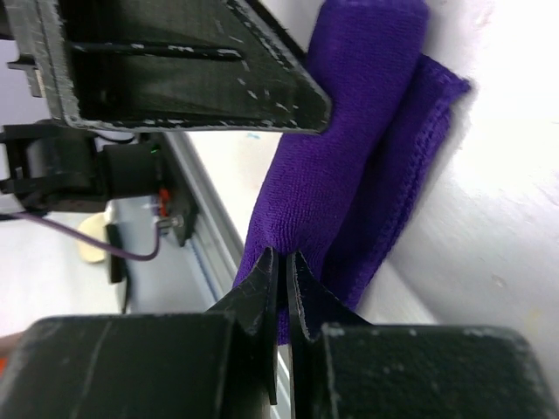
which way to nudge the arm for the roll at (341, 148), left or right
right

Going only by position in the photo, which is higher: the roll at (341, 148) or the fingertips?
the roll at (341, 148)

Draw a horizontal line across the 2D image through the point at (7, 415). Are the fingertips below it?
no

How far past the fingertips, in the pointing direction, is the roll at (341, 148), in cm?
2.0 centimetres

